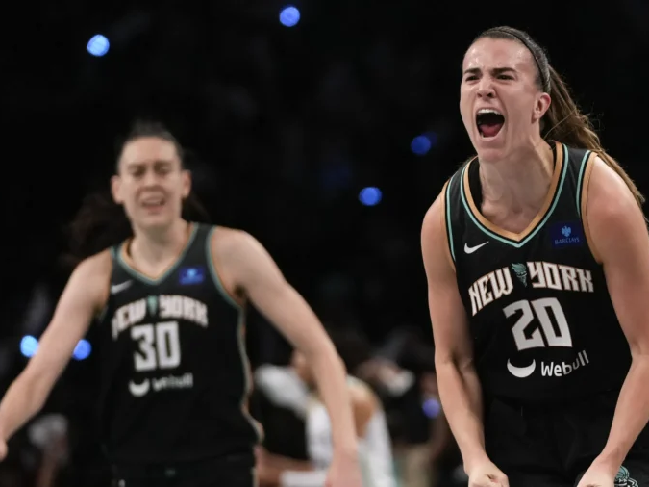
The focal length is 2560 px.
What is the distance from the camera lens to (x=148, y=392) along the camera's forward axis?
9.82m

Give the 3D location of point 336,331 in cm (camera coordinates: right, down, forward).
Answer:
(7, 57, 1661)

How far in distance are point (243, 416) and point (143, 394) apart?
42 cm

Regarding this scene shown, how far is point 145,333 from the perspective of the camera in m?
9.85

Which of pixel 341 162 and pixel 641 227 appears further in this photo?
pixel 341 162

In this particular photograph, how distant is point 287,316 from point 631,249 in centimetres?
342

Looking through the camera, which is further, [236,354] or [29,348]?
[29,348]

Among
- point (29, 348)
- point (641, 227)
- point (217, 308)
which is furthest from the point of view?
point (29, 348)

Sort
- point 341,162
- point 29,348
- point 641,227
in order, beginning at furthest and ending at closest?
point 341,162, point 29,348, point 641,227

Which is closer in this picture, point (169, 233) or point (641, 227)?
point (641, 227)

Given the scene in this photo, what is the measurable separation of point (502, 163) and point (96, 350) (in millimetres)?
12582

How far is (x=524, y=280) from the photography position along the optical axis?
695 cm

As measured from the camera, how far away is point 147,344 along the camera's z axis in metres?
9.84

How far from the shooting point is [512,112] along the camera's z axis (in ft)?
22.4

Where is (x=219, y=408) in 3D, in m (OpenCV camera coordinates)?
(-0.40, 0.63, 9.87)

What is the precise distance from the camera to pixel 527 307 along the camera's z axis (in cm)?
698

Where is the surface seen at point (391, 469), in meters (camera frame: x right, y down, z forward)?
(0.39, 1.32, 14.99)

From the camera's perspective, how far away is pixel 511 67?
22.5 feet

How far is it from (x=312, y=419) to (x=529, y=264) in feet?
24.2

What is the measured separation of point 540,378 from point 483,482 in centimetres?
39

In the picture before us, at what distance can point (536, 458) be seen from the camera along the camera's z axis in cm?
701

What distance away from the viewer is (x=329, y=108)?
20329 millimetres

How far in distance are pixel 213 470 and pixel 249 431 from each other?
29 cm
